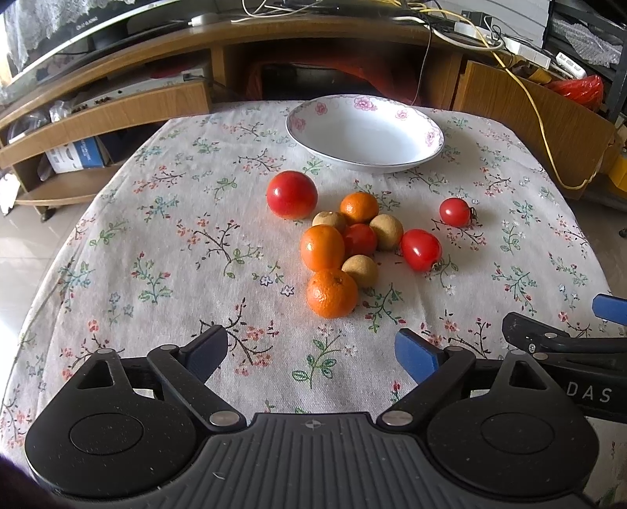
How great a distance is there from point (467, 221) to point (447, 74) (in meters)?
0.389

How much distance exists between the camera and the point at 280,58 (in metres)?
0.430

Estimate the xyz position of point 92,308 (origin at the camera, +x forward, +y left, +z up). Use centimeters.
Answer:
(18.5, 17.8, -3.5)

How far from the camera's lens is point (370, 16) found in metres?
0.380

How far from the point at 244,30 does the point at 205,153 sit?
20.4cm

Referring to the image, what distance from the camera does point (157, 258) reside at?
0.221 metres

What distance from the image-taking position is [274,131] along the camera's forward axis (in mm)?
356

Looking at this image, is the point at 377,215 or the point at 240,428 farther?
the point at 377,215

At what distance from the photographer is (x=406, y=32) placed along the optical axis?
33.0cm

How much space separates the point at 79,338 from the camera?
0.169 metres

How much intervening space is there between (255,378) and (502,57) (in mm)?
582

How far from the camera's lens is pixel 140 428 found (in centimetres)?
5.1

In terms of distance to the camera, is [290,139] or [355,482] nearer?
[355,482]

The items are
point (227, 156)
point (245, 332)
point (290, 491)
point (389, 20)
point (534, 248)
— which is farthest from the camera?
point (389, 20)

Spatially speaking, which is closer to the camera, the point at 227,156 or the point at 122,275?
the point at 122,275

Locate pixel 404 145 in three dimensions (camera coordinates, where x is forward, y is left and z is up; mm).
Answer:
(322, -110, 144)

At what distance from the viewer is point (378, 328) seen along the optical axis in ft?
0.635

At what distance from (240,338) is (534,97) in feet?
1.903

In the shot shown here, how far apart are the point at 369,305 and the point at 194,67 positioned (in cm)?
46.7

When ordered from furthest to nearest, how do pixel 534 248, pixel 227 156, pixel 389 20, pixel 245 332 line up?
pixel 389 20
pixel 227 156
pixel 534 248
pixel 245 332

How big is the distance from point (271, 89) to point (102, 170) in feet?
1.528

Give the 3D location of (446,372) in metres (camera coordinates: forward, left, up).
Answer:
(0.079, -0.041, -0.033)

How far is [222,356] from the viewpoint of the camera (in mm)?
131
